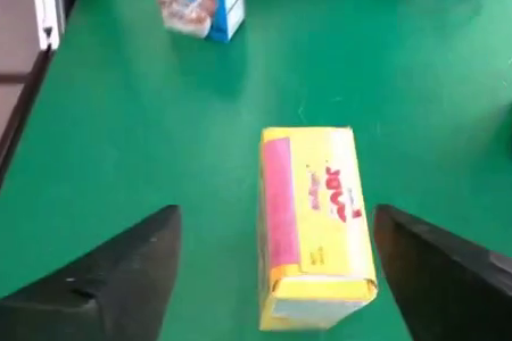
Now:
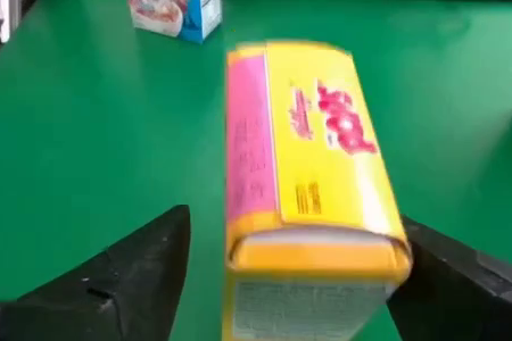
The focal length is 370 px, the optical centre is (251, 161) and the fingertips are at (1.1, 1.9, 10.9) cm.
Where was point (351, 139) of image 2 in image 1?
[345, 209]
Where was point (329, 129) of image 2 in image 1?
[331, 203]
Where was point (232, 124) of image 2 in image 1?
[268, 195]
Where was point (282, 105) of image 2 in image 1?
[302, 185]
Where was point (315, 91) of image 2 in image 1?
[324, 171]
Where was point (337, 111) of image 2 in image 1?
[337, 187]
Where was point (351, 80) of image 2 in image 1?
[349, 154]
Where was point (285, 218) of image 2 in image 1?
[303, 269]
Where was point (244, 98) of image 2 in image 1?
[276, 177]
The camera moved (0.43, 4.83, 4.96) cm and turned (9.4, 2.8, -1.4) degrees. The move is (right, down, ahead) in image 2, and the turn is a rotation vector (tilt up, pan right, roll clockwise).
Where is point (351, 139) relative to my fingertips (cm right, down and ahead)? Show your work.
Match in image 1: (345, 209)
Lens distortion: small
Without the rotation = (345, 209) rotated by (-9.4, -2.8, 1.4) degrees = (327, 274)
Disparity in y = 274 - 139 = 135 px
Pixels from centre = 274 - 161 = 113 px
Depth = (focal length * move down - pixels from centre * move ahead) / disparity = (370 * 4.83 - 113 * 4.96) / 135 = (1787.1 - 560.48) / 135 = 1226.62 / 135 = 9.1 cm
Right of the camera = (x - centre x) * depth / focal length = (351 - 251) * 9.1 / 370 = 2.5 cm
Down from the camera = (y - centre y) * depth / focal length = (139 - 161) * 9.1 / 370 = -0.5 cm
Offset = (right, down, depth) - fingertips = (2.5, -0.5, 9.1) - (1.1, 1.9, 10.9) = (1.4, -2.4, -1.8) cm
Would closing now pinch that exact spot? no
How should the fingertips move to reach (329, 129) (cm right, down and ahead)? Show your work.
Match in image 1: (331, 203)
Lens distortion: small
Without the rotation = (331, 203) rotated by (-9.4, -2.8, 1.4) degrees = (313, 267)
Disparity in y = 267 - 129 = 138 px
Pixels from centre = 267 - 161 = 106 px
Depth = (focal length * move down - pixels from centre * move ahead) / disparity = (370 * 4.83 - 106 * 4.96) / 138 = (1787.1 - 525.76) / 138 = 1261.34 / 138 = 9.1 cm
Right of the camera = (x - centre x) * depth / focal length = (329 - 251) * 9.1 / 370 = 1.9 cm
Down from the camera = (y - centre y) * depth / focal length = (129 - 161) * 9.1 / 370 = -0.8 cm
Offset = (right, down, depth) - fingertips = (1.9, -0.8, 9.1) - (1.1, 1.9, 10.9) = (0.8, -2.7, -1.8) cm
Would closing now pinch that exact spot? no
